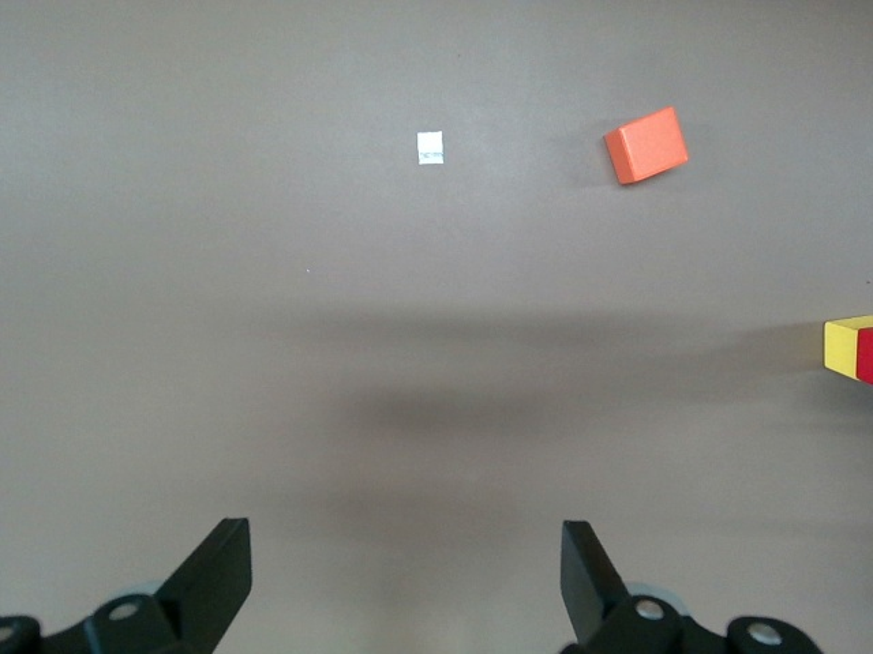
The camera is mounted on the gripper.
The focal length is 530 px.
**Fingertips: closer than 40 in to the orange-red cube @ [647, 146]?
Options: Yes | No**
Yes

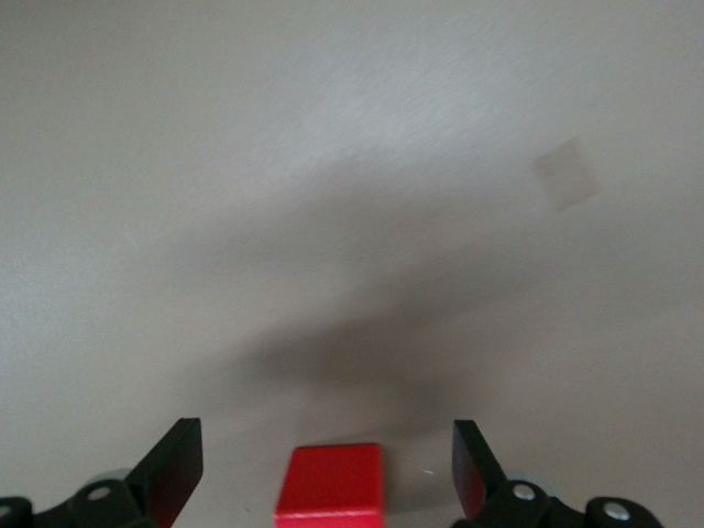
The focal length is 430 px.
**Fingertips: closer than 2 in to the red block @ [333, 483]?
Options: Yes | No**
No

